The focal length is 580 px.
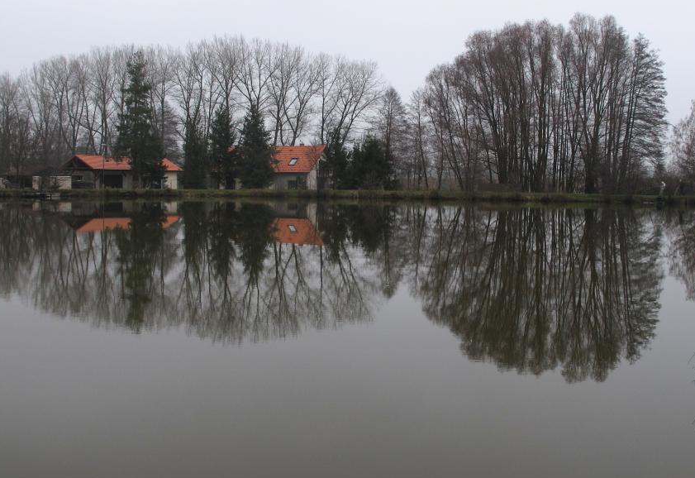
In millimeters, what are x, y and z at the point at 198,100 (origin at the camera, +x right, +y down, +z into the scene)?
(-13598, -12661, 52707)

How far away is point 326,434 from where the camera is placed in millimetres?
4117

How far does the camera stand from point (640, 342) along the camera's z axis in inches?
263

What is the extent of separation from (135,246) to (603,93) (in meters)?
33.9

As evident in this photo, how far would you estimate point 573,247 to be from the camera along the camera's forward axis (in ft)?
47.2

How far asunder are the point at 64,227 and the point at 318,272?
1210cm

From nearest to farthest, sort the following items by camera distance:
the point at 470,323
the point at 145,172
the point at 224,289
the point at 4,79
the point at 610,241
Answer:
the point at 470,323
the point at 224,289
the point at 610,241
the point at 145,172
the point at 4,79

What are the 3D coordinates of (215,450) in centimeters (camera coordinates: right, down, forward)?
(-87, 138, 383)

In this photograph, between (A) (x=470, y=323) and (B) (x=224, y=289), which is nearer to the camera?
(A) (x=470, y=323)

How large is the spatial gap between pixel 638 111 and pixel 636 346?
122ft

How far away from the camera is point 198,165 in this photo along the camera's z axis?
47.7 meters

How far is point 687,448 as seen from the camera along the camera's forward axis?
4062 millimetres

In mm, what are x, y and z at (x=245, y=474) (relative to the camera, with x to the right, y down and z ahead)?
(-616, 1425, 3545)

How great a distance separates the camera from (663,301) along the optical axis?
29.2 ft

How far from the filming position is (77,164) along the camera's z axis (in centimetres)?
4946

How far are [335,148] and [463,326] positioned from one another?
135ft

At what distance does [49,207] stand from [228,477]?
104ft

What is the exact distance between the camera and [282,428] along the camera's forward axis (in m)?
4.19

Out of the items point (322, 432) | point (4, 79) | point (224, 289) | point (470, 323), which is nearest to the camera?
point (322, 432)

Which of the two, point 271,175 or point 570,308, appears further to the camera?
point 271,175

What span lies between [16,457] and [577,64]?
1578 inches

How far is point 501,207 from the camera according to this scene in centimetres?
3261

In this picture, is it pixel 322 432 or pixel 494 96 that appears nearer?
pixel 322 432
